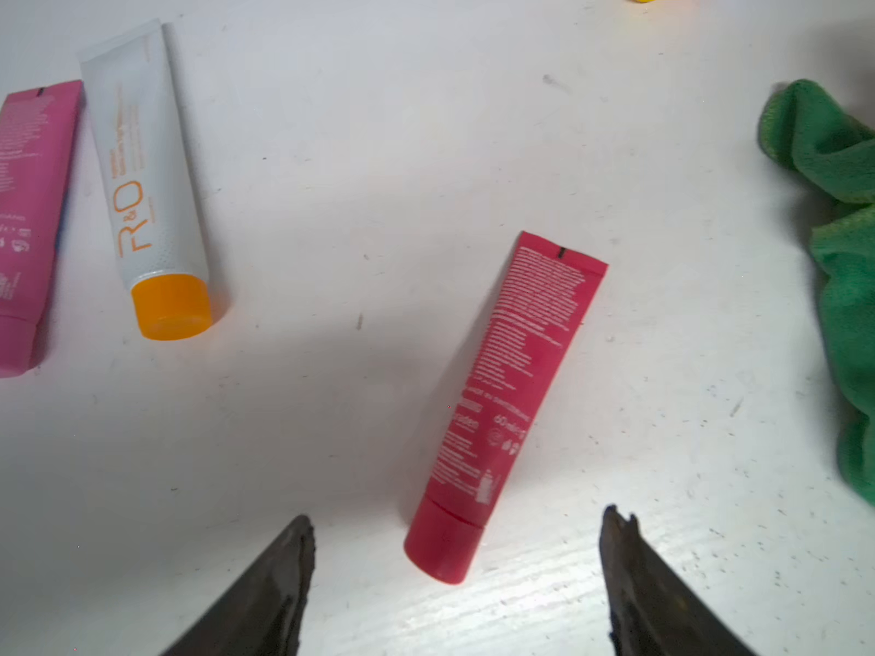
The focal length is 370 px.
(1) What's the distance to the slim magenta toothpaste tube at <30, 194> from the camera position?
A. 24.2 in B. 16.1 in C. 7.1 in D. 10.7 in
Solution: C
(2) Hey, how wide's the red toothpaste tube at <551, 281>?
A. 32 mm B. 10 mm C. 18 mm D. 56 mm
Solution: A
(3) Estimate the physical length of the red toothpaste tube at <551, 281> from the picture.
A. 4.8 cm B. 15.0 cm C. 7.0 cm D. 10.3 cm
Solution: B
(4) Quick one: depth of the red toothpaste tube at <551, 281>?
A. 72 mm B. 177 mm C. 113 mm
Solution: B
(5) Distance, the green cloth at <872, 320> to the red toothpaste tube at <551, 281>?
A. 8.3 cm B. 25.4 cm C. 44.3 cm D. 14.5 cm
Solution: D
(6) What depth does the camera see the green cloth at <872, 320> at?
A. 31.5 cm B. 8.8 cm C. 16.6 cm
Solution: C
